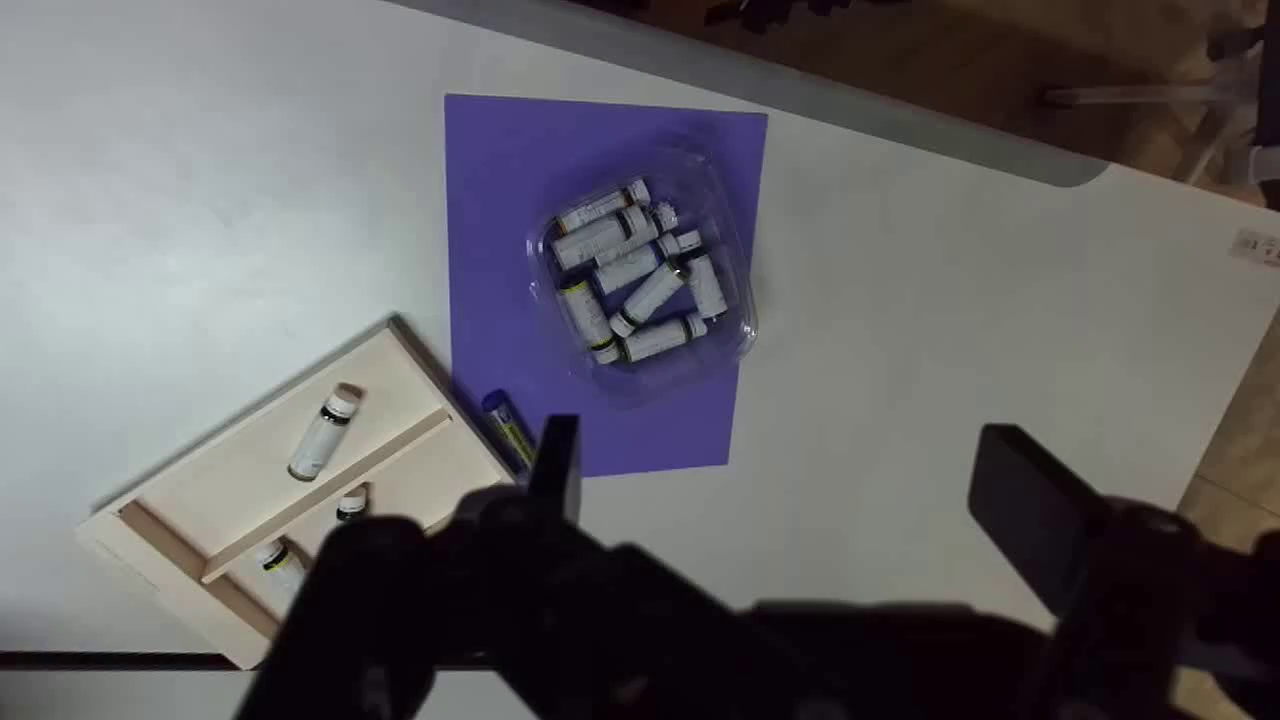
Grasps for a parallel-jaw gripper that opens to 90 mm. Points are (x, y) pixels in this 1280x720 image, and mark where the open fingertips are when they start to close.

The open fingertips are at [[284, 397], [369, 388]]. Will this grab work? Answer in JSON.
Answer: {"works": false, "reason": "slips"}

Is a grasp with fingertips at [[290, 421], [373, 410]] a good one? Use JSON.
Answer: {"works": true}

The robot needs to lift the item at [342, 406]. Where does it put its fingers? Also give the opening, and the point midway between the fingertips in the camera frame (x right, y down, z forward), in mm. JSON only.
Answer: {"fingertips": [[297, 419], [352, 442]], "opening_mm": 46, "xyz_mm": [-260, 55, 598]}

